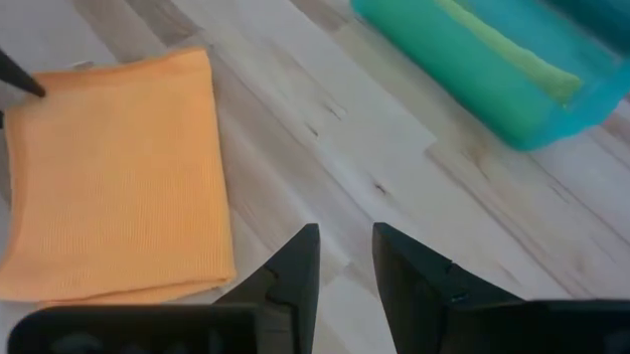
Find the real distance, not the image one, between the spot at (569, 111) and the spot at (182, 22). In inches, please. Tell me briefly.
The distance of the spot at (569, 111) from the spot at (182, 22) is about 13.7 in.

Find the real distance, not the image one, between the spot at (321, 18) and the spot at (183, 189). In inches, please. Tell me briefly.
The distance of the spot at (321, 18) from the spot at (183, 189) is about 8.6 in.

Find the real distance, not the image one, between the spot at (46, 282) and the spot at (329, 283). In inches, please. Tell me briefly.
The distance of the spot at (46, 282) from the spot at (329, 283) is about 8.1 in.

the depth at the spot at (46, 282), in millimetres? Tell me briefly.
Measured from the camera, the spot at (46, 282) is 233 mm away.

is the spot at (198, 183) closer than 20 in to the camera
yes

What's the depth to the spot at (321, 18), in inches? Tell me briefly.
The range from the camera to the spot at (321, 18) is 13.2 in.

